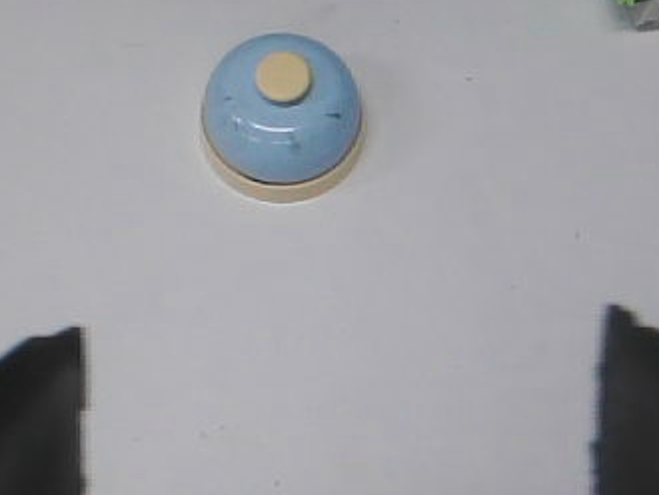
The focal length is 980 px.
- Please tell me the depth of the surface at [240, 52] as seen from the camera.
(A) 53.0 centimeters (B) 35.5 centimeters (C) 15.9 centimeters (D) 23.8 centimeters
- B
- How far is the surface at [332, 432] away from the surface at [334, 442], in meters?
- 0.003 meters.
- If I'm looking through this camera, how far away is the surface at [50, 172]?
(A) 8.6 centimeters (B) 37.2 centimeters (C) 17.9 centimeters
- B
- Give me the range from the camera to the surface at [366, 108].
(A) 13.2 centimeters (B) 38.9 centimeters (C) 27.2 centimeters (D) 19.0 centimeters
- B
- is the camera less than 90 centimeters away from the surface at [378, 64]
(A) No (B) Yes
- B
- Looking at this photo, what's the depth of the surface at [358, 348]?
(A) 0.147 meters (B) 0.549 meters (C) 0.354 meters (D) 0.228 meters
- C
